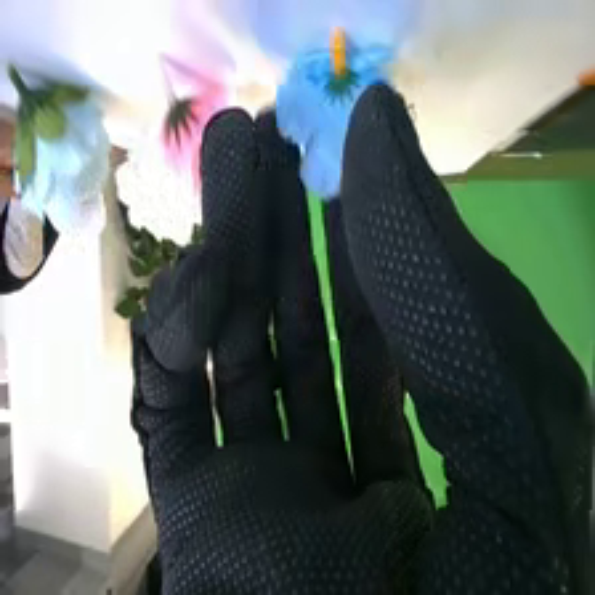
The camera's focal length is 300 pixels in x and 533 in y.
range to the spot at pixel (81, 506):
264.3 centimetres
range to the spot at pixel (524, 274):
104.2 centimetres
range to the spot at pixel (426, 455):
123.3 centimetres
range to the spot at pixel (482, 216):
108.2 centimetres
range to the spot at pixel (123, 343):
267.5 centimetres
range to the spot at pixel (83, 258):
247.6 centimetres
